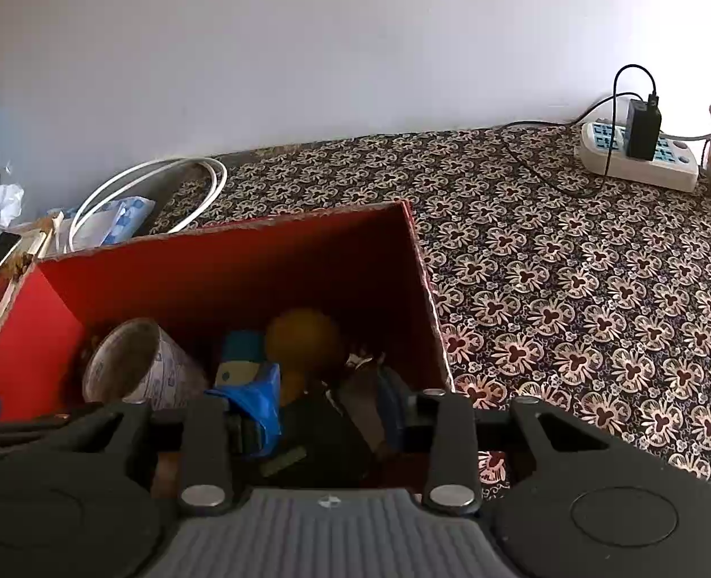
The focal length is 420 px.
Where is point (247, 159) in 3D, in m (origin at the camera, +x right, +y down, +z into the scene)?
(-0.156, -0.186, 0.580)

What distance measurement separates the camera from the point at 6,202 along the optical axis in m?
0.575

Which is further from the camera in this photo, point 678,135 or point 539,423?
point 678,135

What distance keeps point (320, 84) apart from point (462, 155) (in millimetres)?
215

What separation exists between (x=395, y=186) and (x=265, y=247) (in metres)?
0.258

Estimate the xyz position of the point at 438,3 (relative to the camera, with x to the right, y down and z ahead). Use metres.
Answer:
(0.112, -0.360, 0.445)

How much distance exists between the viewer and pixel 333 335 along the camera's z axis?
292mm

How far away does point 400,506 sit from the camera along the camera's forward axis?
0.187 feet

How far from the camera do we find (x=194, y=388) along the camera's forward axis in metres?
0.283

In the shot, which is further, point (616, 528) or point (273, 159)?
point (273, 159)

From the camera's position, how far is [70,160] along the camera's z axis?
0.601 meters

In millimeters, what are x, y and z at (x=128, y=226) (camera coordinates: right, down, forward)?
(-323, -88, 541)

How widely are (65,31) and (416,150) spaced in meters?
0.564

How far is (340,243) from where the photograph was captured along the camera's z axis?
270 millimetres

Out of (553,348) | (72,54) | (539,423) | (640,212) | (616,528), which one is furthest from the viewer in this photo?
(72,54)

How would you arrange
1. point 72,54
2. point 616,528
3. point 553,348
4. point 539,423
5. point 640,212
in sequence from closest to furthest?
point 616,528
point 539,423
point 553,348
point 640,212
point 72,54

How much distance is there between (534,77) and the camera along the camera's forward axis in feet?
1.663

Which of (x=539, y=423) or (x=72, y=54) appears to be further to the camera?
(x=72, y=54)

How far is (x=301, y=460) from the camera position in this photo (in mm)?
223

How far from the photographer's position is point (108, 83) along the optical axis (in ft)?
1.681

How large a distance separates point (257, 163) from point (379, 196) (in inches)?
7.99

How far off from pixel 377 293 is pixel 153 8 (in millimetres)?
500

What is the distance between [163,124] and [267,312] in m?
0.436
